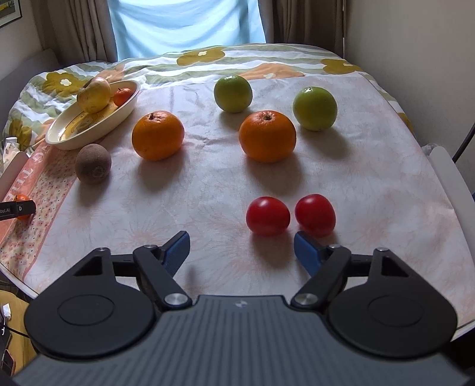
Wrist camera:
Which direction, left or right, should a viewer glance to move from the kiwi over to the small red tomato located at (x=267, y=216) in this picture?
right
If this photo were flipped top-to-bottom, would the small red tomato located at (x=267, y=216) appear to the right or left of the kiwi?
right
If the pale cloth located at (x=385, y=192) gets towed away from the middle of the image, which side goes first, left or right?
right
